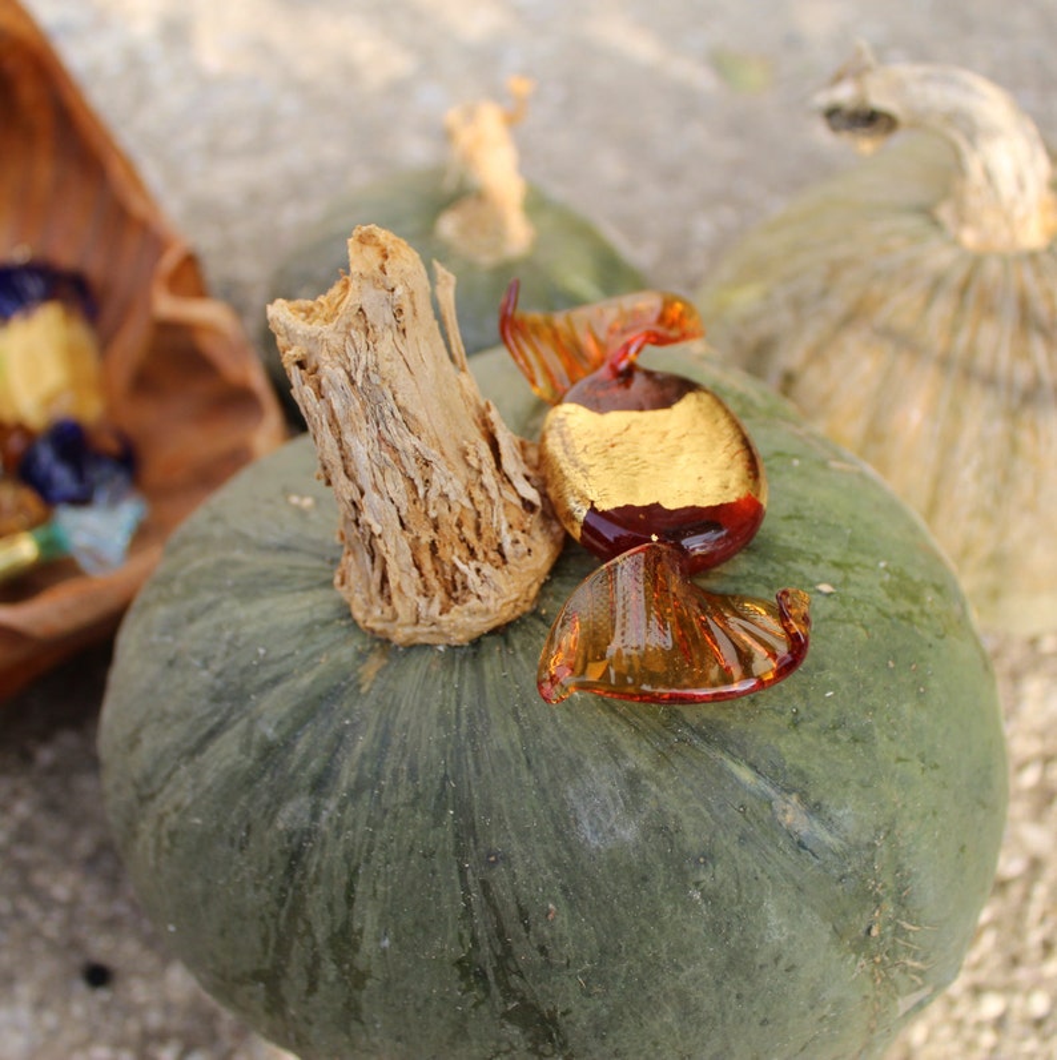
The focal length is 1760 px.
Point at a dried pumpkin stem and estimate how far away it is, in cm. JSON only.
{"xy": [416, 454], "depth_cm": 33.5}
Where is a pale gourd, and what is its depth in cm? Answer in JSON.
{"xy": [921, 317], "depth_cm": 44.0}
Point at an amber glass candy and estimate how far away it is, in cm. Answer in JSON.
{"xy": [647, 510], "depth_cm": 33.6}
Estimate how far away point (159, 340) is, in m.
0.54
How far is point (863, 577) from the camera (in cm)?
35.4
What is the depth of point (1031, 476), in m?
0.43
